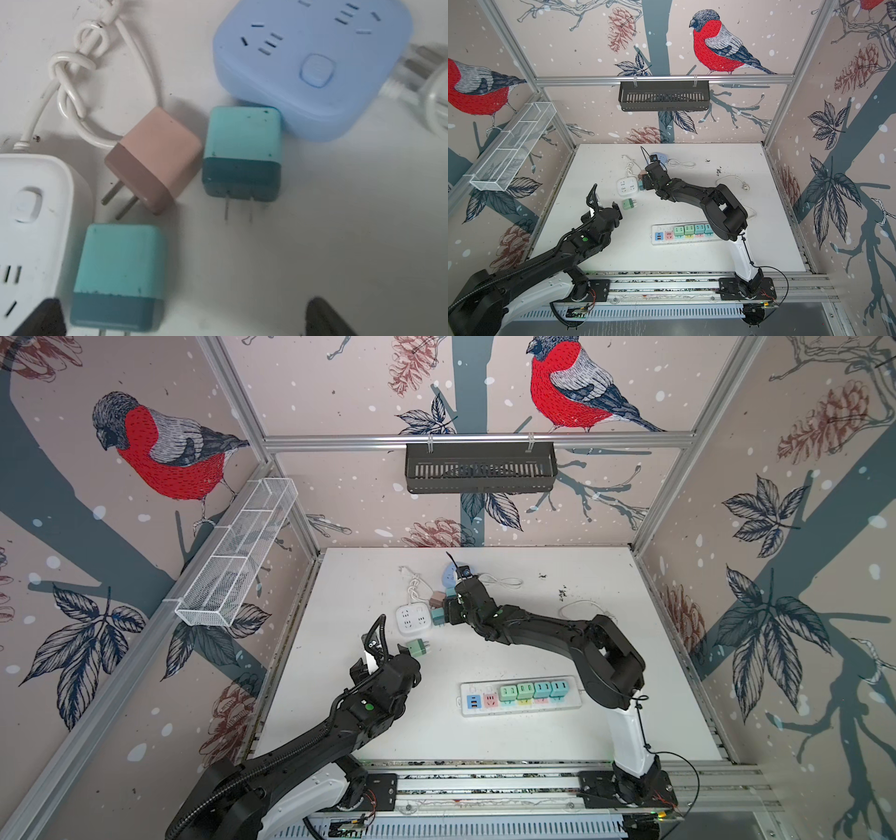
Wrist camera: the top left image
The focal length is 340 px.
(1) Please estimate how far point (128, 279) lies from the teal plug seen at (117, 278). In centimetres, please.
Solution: 0.6 cm
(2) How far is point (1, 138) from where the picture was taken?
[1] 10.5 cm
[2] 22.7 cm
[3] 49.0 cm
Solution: 2
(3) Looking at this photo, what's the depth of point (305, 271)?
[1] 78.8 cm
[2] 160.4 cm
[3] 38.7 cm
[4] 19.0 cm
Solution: 4
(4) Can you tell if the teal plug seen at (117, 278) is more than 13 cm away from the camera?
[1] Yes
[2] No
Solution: 1
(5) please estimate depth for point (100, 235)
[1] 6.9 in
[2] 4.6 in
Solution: 1
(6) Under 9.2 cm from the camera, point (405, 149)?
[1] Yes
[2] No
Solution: 2
